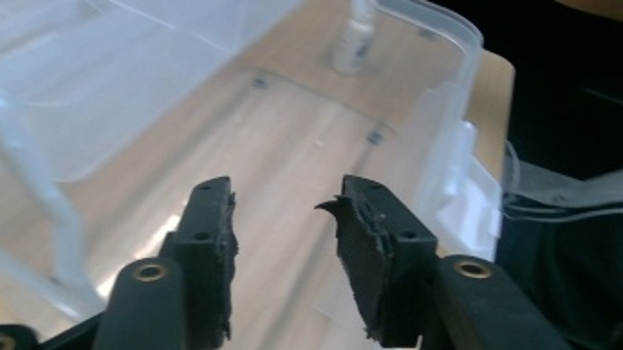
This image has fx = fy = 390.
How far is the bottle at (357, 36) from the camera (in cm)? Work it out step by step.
True size ≈ 2.9 cm
Opposite edges: (343, 32), (370, 40)
Apparent size = √((370 - 343)² + (40 - 32)²) = 28 px
Depth = focal length · true size / apparent size = 390 · 2.9 / 28 = 40.4 cm
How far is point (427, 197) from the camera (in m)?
0.180
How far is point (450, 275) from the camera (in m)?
0.073
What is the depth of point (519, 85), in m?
0.527
